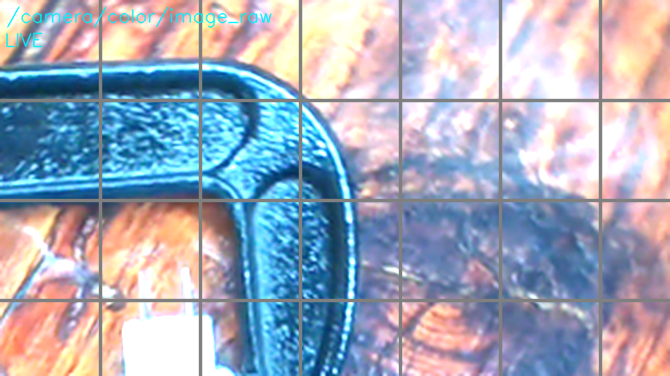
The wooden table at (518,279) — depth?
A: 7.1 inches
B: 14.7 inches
B
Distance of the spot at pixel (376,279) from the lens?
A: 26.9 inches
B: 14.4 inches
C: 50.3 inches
B
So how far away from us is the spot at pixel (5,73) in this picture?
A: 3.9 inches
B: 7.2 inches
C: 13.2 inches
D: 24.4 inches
C
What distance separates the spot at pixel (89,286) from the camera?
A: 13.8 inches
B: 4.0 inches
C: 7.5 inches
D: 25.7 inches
A
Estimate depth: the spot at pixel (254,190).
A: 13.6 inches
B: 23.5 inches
A
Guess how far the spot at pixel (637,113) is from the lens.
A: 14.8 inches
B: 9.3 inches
A
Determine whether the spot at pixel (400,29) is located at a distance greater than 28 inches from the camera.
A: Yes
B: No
B
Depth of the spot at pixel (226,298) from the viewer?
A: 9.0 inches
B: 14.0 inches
B
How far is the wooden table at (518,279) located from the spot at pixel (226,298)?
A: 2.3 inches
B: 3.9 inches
B
